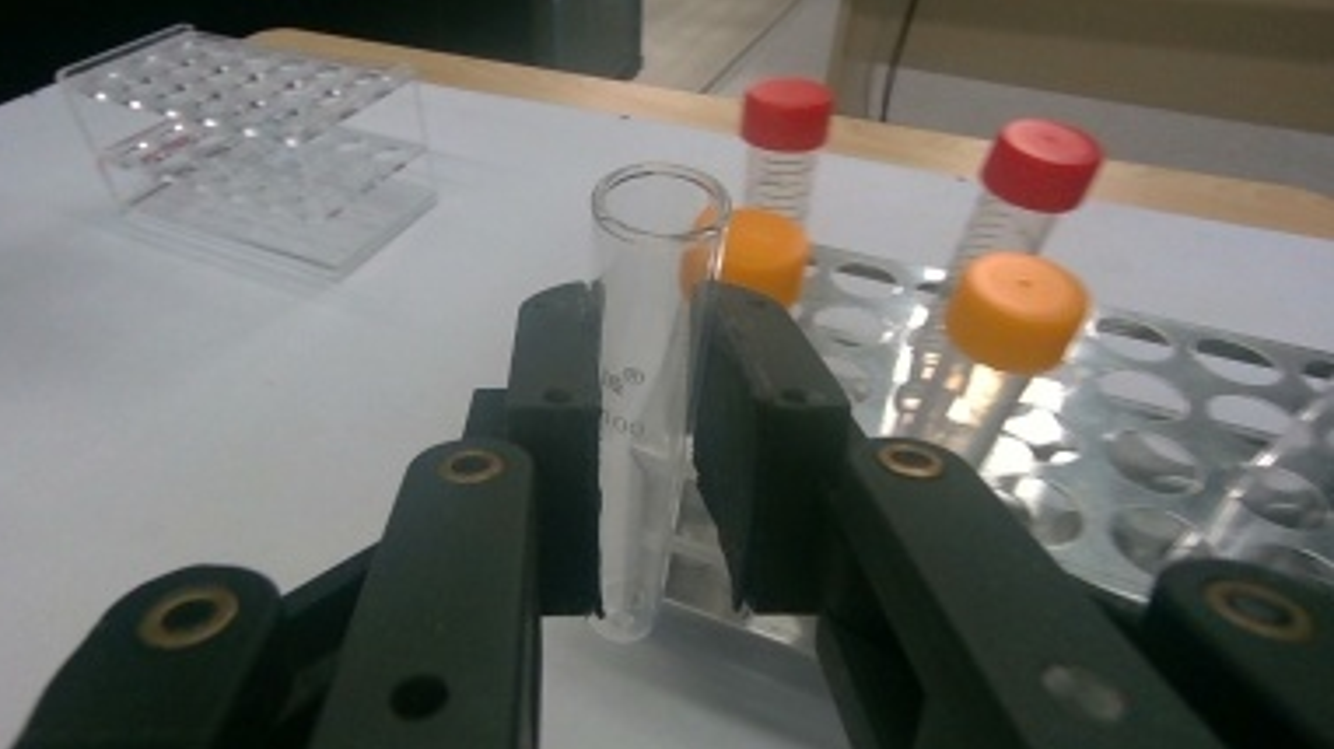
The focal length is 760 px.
1. Keeping the camera still, which direction would the orange cap located at [1017, 313] have to move to be centred left-to-right in the image? Select left or right.
(A) right (B) left
(B)
2. Is the red cap located at [1041, 162] narrow enough for the fingers, given they open to 43 millimetres?
(A) No (B) Yes
(B)
3. Hey, how would you shift the red cap located at [1041, 162] so it ends up where the orange cap located at [1017, 313] is? Use the camera's left/right, up/down and forward/back.
(A) 21 millimetres left, 32 millimetres down, 28 millimetres back (B) 21 millimetres right, 32 millimetres up, 28 millimetres back (C) 21 millimetres right, 32 millimetres down, 28 millimetres back (D) 21 millimetres left, 32 millimetres up, 28 millimetres back
(A)
